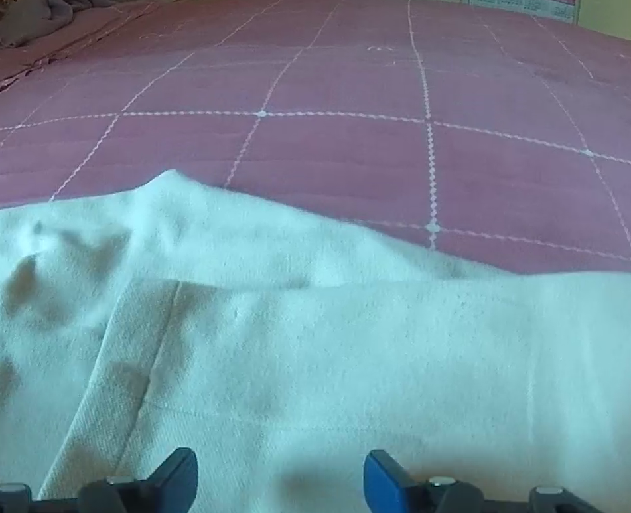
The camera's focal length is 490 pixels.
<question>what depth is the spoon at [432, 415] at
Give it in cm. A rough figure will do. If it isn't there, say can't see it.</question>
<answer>can't see it</answer>
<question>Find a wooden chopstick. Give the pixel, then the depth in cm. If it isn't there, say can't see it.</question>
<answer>can't see it</answer>
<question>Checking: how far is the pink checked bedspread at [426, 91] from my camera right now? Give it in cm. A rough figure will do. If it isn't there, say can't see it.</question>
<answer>49 centimetres</answer>
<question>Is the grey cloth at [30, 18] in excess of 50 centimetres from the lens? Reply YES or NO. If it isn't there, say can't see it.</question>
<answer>YES</answer>
